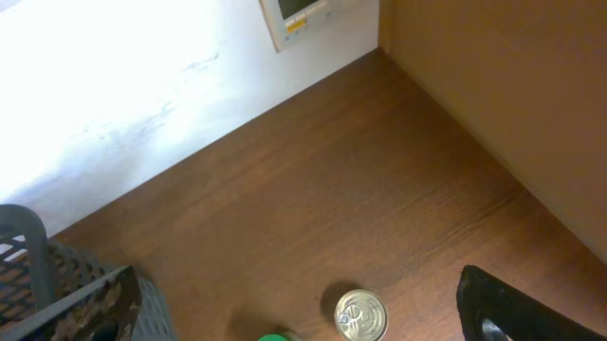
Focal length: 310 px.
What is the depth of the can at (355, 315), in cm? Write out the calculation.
True size ≈ 7.3 cm
Endpoints: (335, 315), (386, 315)
Size in pixels = 386 - 335 = 51 px
Distance from the camera = focal length · true size / size in pixels = 310 · 7.3 / 51 = 44.4 cm
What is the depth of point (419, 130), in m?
0.586
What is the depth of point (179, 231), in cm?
58.5
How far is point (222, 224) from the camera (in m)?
0.576
